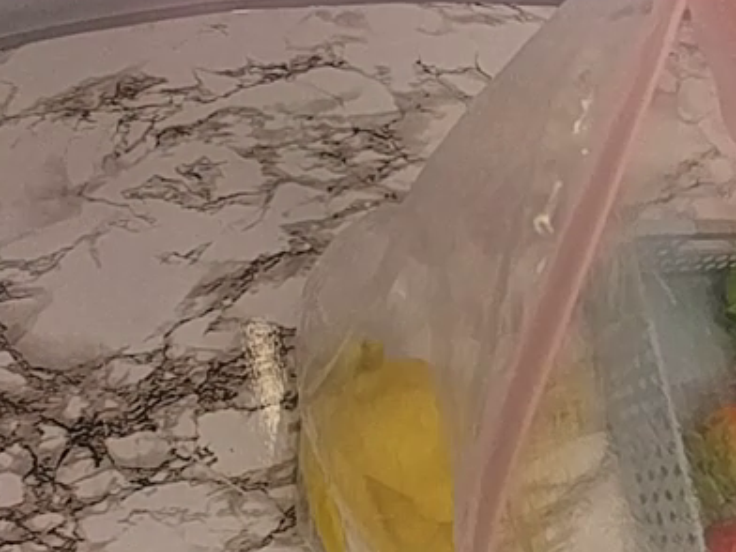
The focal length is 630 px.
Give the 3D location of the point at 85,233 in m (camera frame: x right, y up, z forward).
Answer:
(-0.192, 0.030, 0.403)

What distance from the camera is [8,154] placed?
0.414 m

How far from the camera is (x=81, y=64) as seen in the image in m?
0.451

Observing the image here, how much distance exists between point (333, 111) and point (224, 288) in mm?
161

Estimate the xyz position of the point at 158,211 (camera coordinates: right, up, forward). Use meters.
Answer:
(-0.144, 0.045, 0.419)

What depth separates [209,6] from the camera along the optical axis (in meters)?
0.495

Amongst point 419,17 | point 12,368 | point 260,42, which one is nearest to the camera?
point 12,368

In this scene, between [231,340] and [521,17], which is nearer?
[231,340]

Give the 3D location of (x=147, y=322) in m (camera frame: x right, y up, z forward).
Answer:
(-0.141, -0.028, 0.389)

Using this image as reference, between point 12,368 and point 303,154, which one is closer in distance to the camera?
point 12,368

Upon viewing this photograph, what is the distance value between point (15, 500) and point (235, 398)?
156mm

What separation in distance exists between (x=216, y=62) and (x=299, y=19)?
3.23 inches

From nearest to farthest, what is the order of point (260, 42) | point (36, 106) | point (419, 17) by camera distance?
point (36, 106) < point (260, 42) < point (419, 17)

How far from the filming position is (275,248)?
1.389 feet

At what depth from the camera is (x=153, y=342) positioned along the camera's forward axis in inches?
15.15

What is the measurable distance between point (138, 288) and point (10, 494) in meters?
0.155

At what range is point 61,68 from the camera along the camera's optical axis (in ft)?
1.469

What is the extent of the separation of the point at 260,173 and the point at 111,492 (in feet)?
0.768

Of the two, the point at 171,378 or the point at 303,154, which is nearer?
the point at 171,378

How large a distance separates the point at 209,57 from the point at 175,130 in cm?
7.3

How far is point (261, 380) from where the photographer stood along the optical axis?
389 millimetres

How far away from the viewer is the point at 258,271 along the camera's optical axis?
0.415 metres

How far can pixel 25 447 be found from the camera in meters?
0.346
